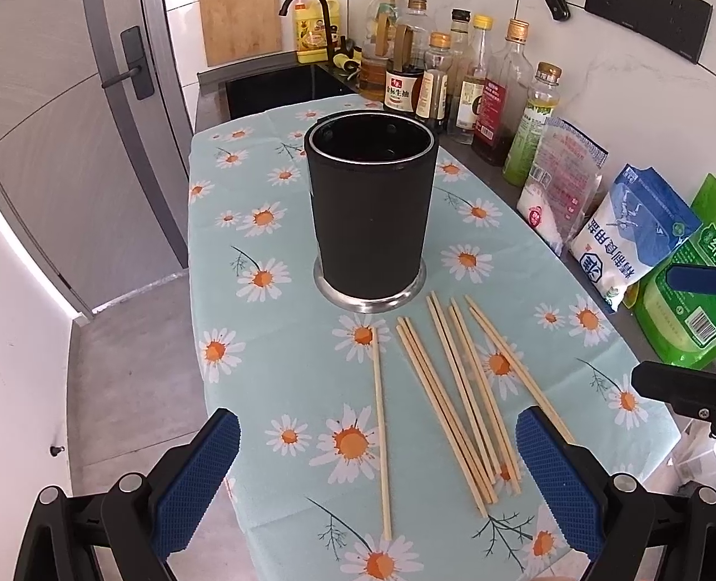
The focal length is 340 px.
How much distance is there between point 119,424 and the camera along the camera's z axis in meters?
1.103

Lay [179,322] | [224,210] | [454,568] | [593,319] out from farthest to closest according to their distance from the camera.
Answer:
[179,322]
[224,210]
[593,319]
[454,568]

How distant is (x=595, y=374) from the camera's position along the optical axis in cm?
28.7

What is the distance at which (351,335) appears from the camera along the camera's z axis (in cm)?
32.7

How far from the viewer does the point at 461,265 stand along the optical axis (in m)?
0.378

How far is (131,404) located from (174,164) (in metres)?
0.986

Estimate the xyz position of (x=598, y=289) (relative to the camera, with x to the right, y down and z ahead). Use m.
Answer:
(0.297, -0.006, 0.351)

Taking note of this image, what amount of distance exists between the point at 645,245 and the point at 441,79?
417 millimetres

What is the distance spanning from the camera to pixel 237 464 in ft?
0.822

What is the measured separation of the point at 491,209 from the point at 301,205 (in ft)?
0.857

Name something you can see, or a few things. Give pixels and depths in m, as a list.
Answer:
- daisy-print tablecloth (247, 300): 0.357 m
- chopsticks (462, 387): 0.287 m
- black cylindrical utensil holder (372, 205): 0.250 m

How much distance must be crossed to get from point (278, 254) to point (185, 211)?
46.04 inches

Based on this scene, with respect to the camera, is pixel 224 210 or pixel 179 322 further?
pixel 179 322

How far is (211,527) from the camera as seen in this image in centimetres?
88.1

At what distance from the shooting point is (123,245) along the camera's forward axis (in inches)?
50.45

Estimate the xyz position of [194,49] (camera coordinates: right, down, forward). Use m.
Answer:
(-0.550, -0.804, 0.831)

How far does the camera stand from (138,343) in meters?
1.341

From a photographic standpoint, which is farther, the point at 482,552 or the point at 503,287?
the point at 503,287
